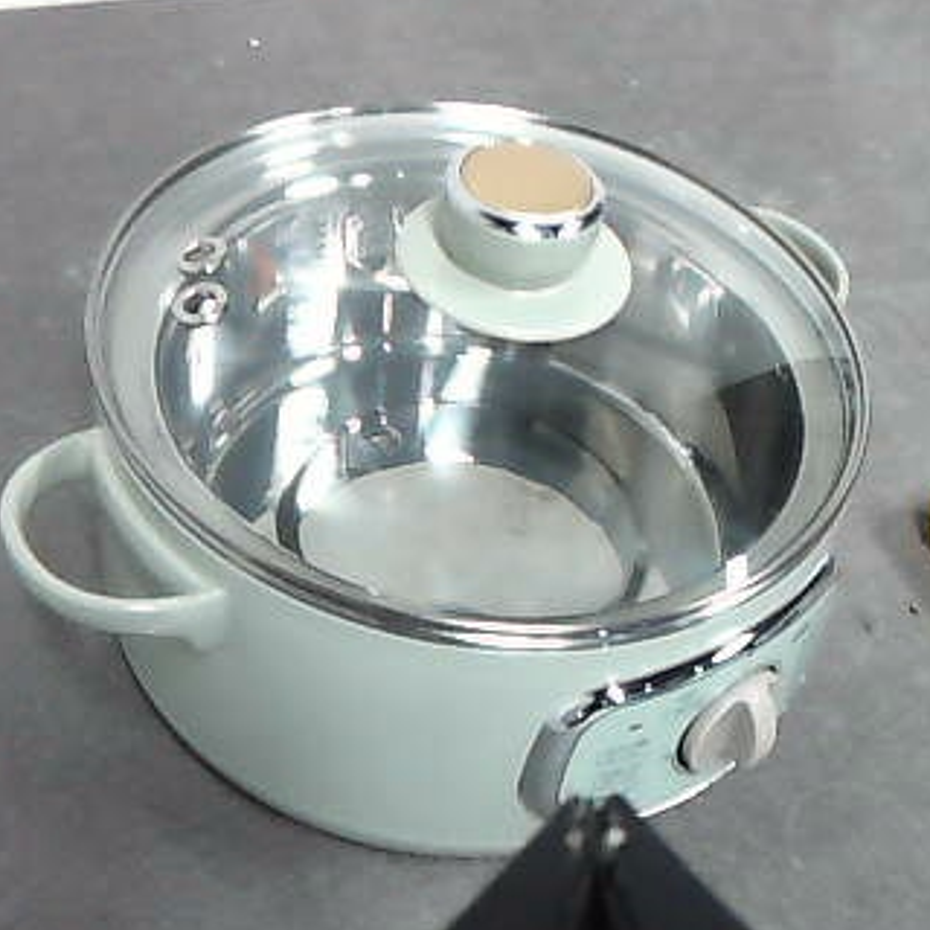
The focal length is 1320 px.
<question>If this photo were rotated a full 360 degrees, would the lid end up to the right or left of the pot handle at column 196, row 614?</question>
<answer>right</answer>
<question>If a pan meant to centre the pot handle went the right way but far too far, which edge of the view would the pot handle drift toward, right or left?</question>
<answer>right</answer>
